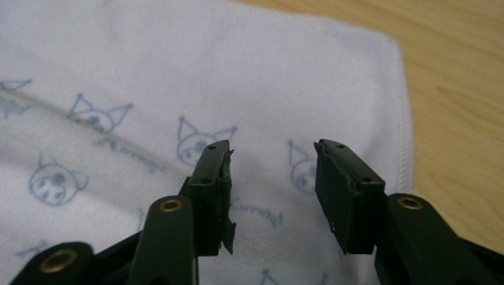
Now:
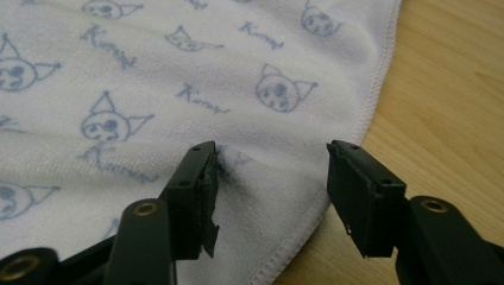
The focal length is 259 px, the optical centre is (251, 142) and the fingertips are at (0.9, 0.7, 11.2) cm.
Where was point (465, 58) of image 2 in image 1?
[427, 72]
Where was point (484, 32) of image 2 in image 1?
[449, 41]
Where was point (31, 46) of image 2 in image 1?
out of view
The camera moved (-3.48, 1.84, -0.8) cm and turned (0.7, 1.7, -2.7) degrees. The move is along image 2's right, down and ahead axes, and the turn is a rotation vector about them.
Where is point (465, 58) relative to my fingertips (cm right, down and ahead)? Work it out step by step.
Match in image 1: (427, 72)
Lens distortion: small
With the camera's turn undone = (427, 72) rotated by (-0.7, -1.7, 2.7) degrees = (418, 85)
Shift in x = 418 − 465 = -47 px
Pixels from centre = 418 − 251 = 167 px
Depth = (focal length × move right − pixels from centre × move ahead) / shift = (259 × (-3.48) − 167 × (-0.8)) / (-47) = (-901.32 − (-133.6)) / (-47) = -767.72 / (-47) = 16.3 cm
Right of the camera = (x − centre x) × depth / focal length = (465 − 251) × 16.3 / 259 = 13.5 cm
Down from the camera = (y − centre y) × depth / focal length = (58 − 142) × 16.3 / 259 = -5.3 cm
From the fingertips = (right, down, depth) − fingertips = (13.5, -5.3, 16.3) − (0.9, 0.7, 11.2) = (12.6, -6.0, 5.1) cm
Would the fingertips close on that exact spot? no
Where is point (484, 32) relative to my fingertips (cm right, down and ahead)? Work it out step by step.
Match in image 1: (449, 41)
Lens distortion: small
With the camera's turn undone = (449, 41) rotated by (-0.7, -1.7, 2.7) degrees = (441, 56)
Shift in x = 441 − 484 = -43 px
Pixels from centre = 441 − 251 = 190 px
Depth = (focal length × move right − pixels from centre × move ahead) / shift = (259 × (-3.48) − 190 × (-0.8)) / (-43) = (-901.32 − (-152)) / (-43) = -749.32 / (-43) = 17.4 cm
Right of the camera = (x − centre x) × depth / focal length = (484 − 251) × 17.4 / 259 = 15.7 cm
Down from the camera = (y − centre y) × depth / focal length = (32 − 142) × 17.4 / 259 = -7.4 cm
From the fingertips = (right, down, depth) − fingertips = (15.7, -7.4, 17.4) − (0.9, 0.7, 11.2) = (14.8, -8.1, 6.2) cm
Would the fingertips close on that exact spot? no
